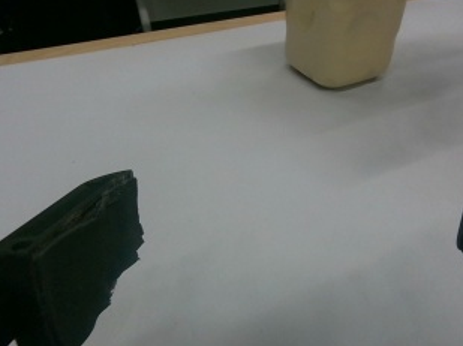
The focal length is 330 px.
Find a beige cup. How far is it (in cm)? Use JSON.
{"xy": [342, 24], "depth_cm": 24.9}
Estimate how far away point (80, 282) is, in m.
0.065
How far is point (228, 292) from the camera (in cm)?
15.3
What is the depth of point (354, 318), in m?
0.144
